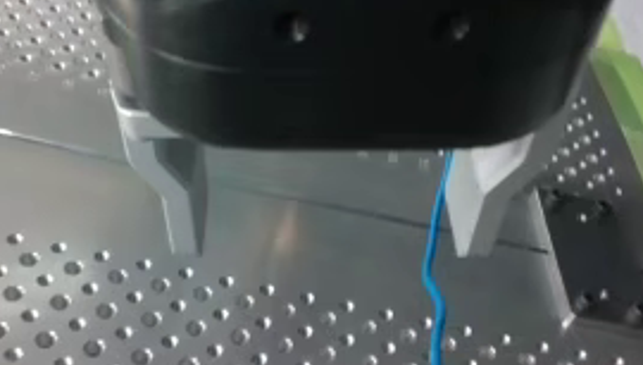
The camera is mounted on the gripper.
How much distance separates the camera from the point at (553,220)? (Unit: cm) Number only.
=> 43.6
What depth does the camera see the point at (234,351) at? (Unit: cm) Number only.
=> 31.5
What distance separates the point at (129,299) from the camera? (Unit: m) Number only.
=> 0.323
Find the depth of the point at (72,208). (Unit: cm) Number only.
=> 35.1
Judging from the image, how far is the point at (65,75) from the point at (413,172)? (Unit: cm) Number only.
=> 21.7
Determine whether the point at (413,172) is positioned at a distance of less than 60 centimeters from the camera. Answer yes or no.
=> Yes
